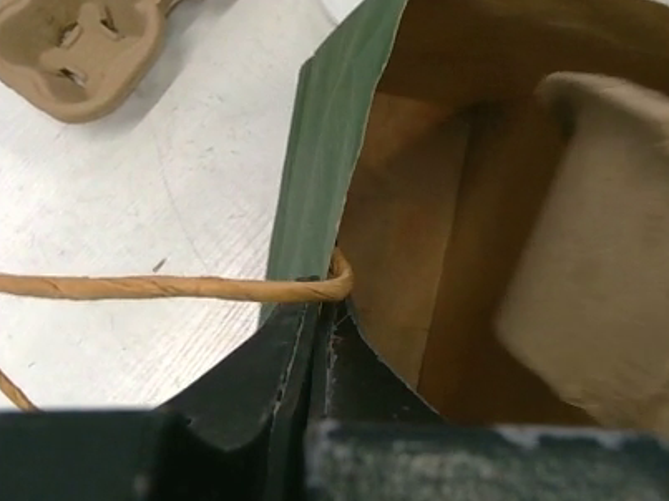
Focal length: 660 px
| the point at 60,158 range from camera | 47.0 centimeters |
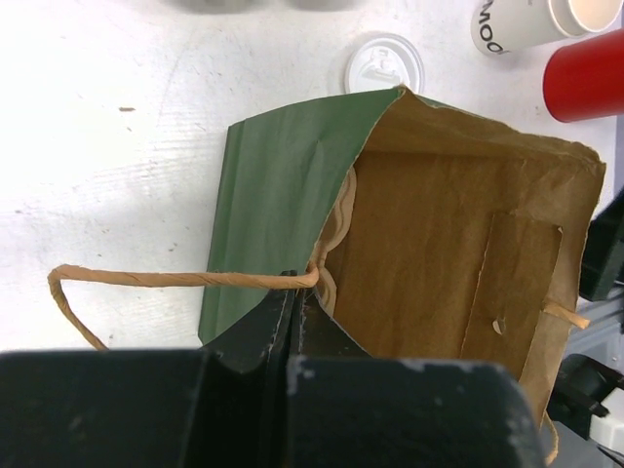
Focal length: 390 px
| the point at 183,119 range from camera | 35.5 centimeters |
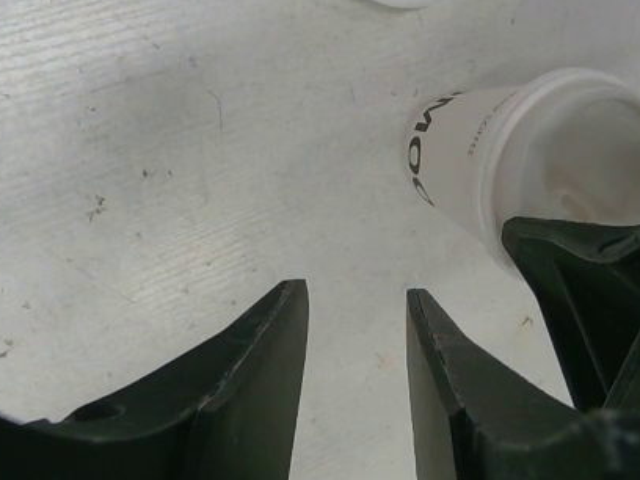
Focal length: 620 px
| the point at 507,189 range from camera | 22.7 centimeters |
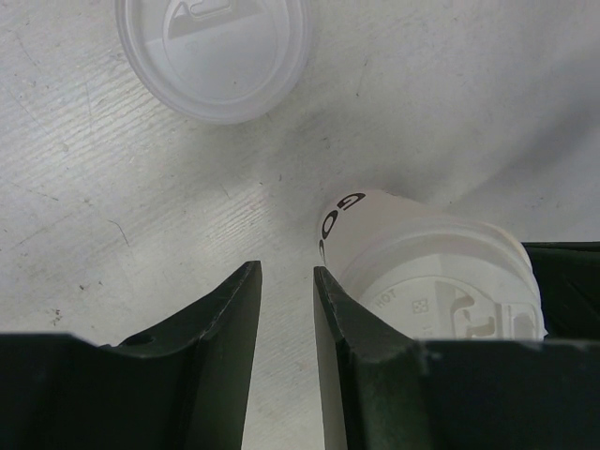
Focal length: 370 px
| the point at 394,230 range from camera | 15.0 centimeters |
